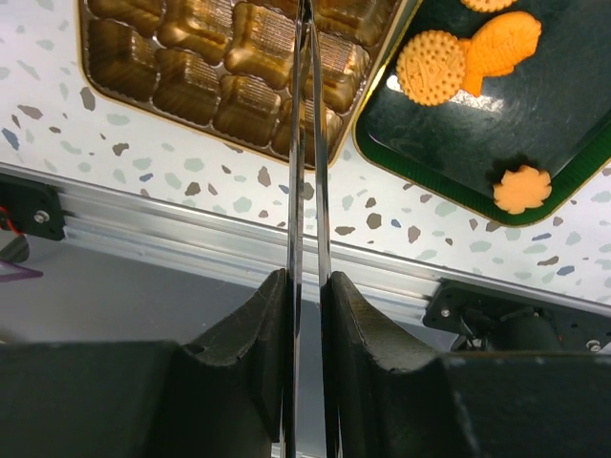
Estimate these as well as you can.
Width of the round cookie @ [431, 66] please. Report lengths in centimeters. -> The round cookie @ [431, 66]: about 4.5 cm.
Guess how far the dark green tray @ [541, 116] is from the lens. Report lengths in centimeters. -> The depth is 28.0 cm.
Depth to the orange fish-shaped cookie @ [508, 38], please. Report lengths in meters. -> Maybe 0.233 m.
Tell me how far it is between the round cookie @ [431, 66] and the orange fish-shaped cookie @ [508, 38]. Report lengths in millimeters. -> Roughly 47 mm in a straight line.
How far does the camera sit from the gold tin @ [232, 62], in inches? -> Estimated at 9.6 in.
